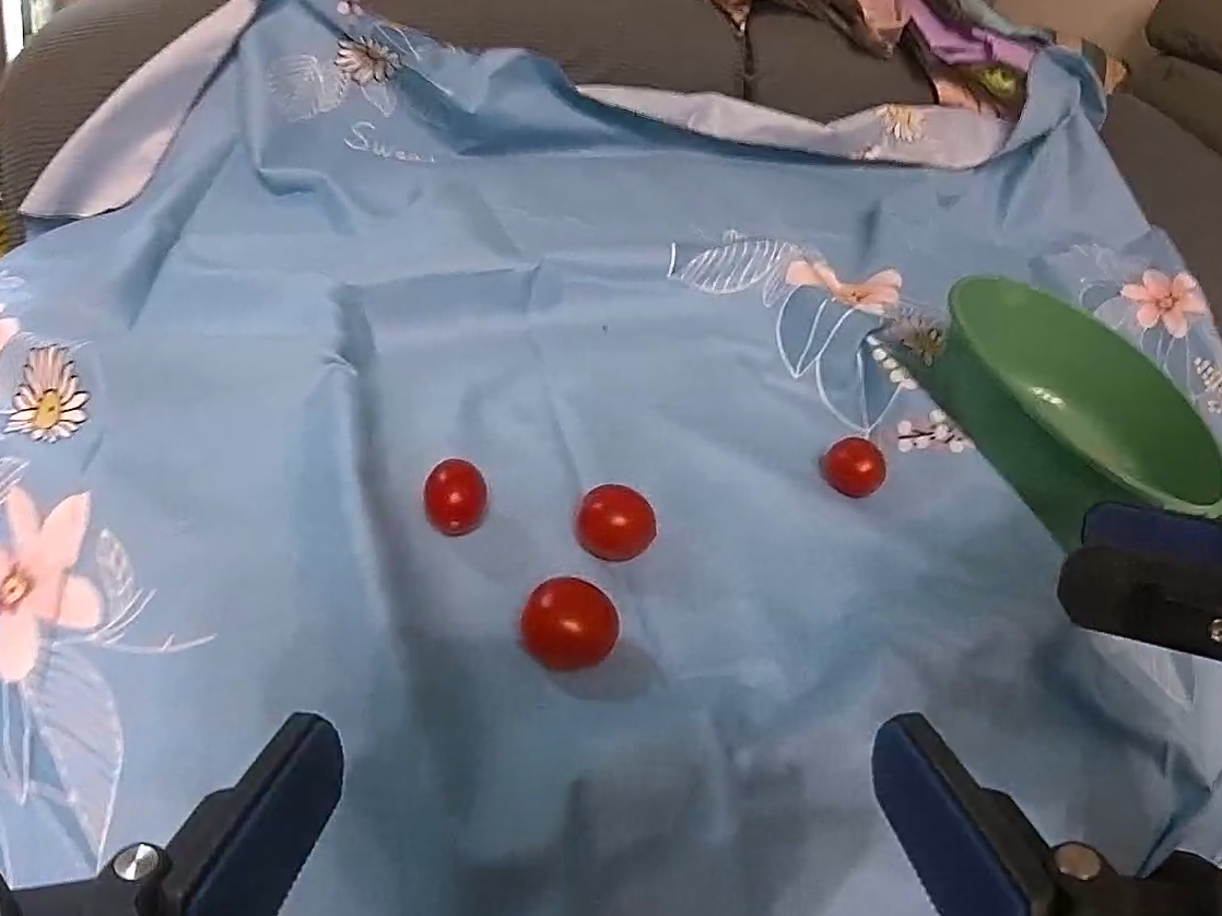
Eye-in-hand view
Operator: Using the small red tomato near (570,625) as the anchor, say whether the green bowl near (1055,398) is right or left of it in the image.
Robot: Right.
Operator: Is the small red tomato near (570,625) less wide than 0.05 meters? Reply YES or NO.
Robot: YES.
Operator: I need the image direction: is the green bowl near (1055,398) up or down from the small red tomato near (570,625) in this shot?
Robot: Up.
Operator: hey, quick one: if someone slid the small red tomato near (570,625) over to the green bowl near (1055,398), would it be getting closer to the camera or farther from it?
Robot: Farther.
